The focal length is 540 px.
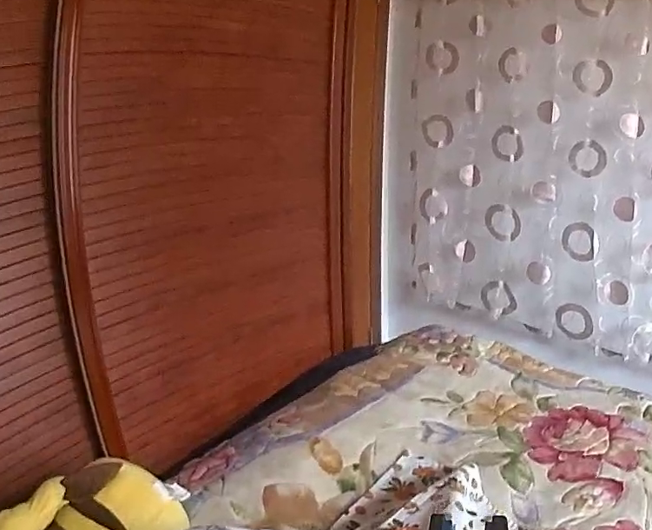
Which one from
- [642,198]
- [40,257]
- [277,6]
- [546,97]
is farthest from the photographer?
[546,97]

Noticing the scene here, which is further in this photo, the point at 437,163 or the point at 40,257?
the point at 437,163

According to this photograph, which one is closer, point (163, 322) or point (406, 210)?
point (163, 322)

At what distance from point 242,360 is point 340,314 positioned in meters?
0.358

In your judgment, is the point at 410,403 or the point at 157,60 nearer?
the point at 157,60

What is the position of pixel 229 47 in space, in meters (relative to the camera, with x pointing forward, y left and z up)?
(1.044, 0.219, 0.456)

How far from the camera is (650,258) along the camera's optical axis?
1.685 m

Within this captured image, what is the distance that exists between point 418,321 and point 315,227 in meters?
1.204

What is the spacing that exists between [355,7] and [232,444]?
106.5 cm

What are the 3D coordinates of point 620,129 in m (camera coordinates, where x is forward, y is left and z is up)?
(1.689, -1.004, 0.546)

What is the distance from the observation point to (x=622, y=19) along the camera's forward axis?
161.1 cm

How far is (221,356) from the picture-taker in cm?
114.0

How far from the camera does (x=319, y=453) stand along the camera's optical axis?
3.069ft

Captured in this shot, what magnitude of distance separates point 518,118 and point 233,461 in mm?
1644

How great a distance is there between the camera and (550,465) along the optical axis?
919 millimetres

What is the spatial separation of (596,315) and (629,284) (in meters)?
0.186

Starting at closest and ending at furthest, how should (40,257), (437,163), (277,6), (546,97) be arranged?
(40,257), (277,6), (546,97), (437,163)

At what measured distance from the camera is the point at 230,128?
108.6 centimetres

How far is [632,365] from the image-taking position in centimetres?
177.8

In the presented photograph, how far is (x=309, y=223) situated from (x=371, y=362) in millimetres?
380

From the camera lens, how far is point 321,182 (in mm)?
1324

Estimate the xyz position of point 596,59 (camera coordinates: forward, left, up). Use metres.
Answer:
(1.705, -0.913, 0.816)

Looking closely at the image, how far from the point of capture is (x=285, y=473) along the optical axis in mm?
869
